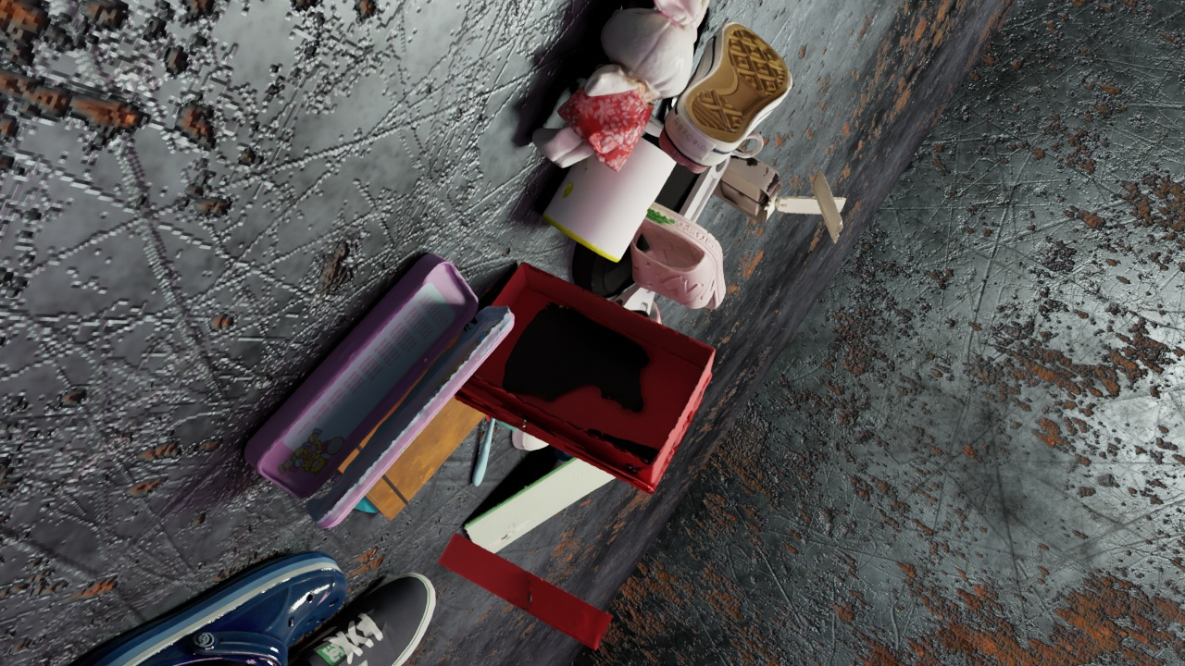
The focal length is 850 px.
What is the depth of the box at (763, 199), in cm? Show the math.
Opposite edges: (715, 189), (842, 224)
Physical size parallel to the image plane: about 16.5 cm
Apparent size = sqrt((842 - 715)^2 + (224 - 189)^2) = 132 px
Depth = focal length * physical size / apparent size = 850 * 16.5 / 132 = 106.2 cm
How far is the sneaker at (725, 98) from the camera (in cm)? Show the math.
Opposite edges: (764, 40), (691, 170)
Physical size parallel to the image plane: about 13.7 cm
Apparent size = sqrt((764 - 691)^2 + (170 - 40)^2) = 149 px
Depth = focal length * physical size / apparent size = 850 * 13.7 / 149 = 78.2 cm
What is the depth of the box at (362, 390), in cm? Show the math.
Opposite edges: (465, 279), (279, 488)
Physical size parallel to the image plane: about 21.5 cm
Apparent size = sqrt((465 - 279)^2 + (488 - 279)^2) = 280 px
Depth = focal length * physical size / apparent size = 850 * 21.5 / 280 = 65.3 cm
